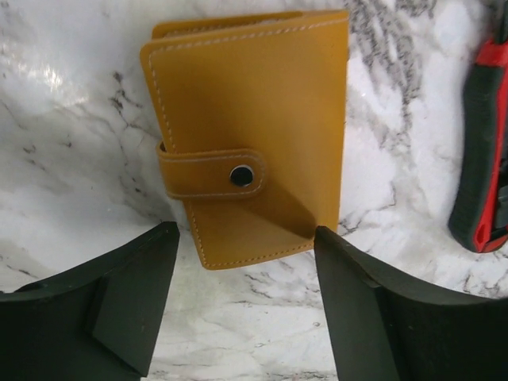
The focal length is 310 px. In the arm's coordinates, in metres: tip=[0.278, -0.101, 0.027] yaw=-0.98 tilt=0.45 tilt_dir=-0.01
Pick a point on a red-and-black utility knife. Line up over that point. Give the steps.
Red-and-black utility knife: pixel (479, 218)
Going straight down, the gripper lands at: (242, 233)
Gap right in the picture ~ 0.142 m
Gap up in the picture ~ -0.015 m, after correcting for the viewing angle (in raw pixels, the point is above the landing spot)
Picture right, in the arm's axes = (cos(yaw), sin(yaw)) = (cos(-0.98), sin(-0.98)) = (0.557, -0.830)
Picture up, in the arm's axes = (-sin(yaw), cos(yaw)) = (0.830, 0.557)
Move = gap right * picture right + gap up * picture up = 0.142 * (0.557, -0.830) + (-0.015) * (0.830, 0.557) = (0.067, -0.126) m
Goal = tip + move = (0.278, -0.101) + (0.067, -0.126) = (0.345, -0.227) m
Distance to move = sqrt(0.067**2 + (-0.126)**2) = 0.143 m
Already lined up (within 0.02 m)? 0.143 >= 0.02, so no
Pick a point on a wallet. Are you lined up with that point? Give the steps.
Wallet: pixel (248, 89)
Going straight down, the gripper lands at: (242, 233)
Gap right in the picture ~ 0.002 m
Gap up in the picture ~ 0.067 m
Picture right, in the arm's axes = (cos(yaw), sin(yaw)) = (cos(-0.98), sin(-0.98)) = (0.557, -0.830)
Picture up, in the arm's axes = (-sin(yaw), cos(yaw)) = (0.830, 0.557)
Move = gap right * picture right + gap up * picture up = 0.002 * (0.557, -0.830) + 0.067 * (0.830, 0.557) = (0.057, 0.036) m
Goal = tip + move = (0.278, -0.101) + (0.057, 0.036) = (0.335, -0.065) m
Distance to move = sqrt(0.057**2 + 0.036**2) = 0.067 m
Lined up (within 0.02 m)? 0.067 >= 0.02, so no
